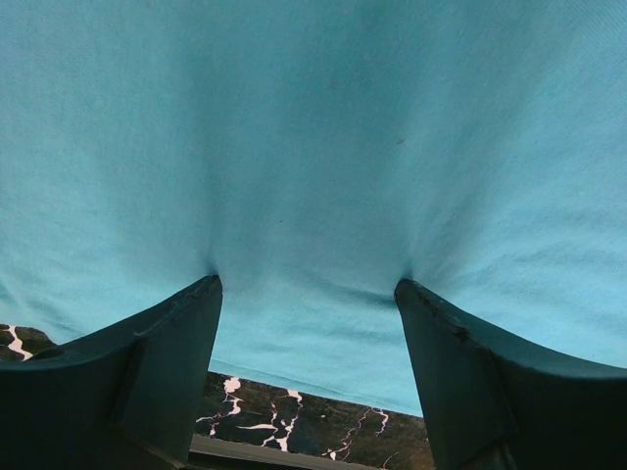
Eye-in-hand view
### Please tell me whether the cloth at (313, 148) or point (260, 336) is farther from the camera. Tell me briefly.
point (260, 336)

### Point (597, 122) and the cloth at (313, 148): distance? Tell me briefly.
~0.082 m

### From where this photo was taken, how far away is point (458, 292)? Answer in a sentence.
It's 0.151 m away.

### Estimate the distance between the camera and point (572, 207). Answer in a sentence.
I'd estimate 0.126 m.

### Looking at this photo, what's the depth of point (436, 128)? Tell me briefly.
Around 0.110 m.

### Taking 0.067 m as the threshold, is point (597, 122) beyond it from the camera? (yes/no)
yes

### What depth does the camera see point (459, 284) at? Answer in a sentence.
Its depth is about 0.149 m.

